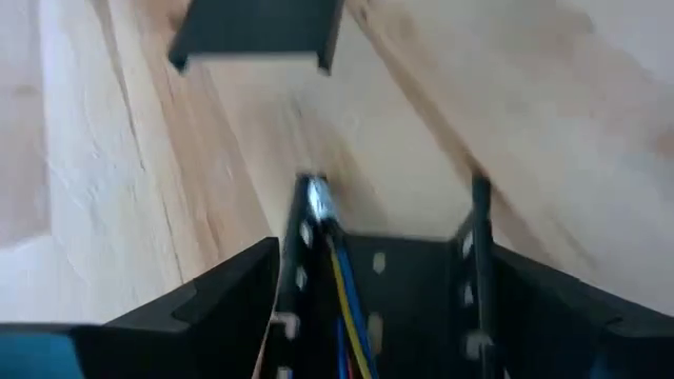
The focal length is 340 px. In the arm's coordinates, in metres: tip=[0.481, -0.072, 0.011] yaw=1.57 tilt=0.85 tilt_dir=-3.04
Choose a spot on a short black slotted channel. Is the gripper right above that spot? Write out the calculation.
Short black slotted channel: at (379, 284)
Spot straight below the gripper: (373, 265)
Error right in the image ≈ 0.002 m
Error up in the image ≈ -0.007 m
Image right, in the arm's axes = (cos(yaw), sin(yaw)) = (cos(1.57), sin(1.57)) = (0.001, 1.000)
Image up, in the arm's axes = (-sin(yaw), cos(yaw)) = (-1.000, 0.001)
Move = error right × image right + error up × image up = 0.002 × (0.001, 1.000) + (-0.007) × (-1.000, 0.001) = (0.007, 0.002) m
Target = tip + move = (0.481, -0.072) + (0.007, 0.002) = (0.488, -0.070) m
Length of the move = √(0.007² + 0.002²) = 0.007 m
Lined up (within 0.02 m)? 0.007 < 0.02, so yes
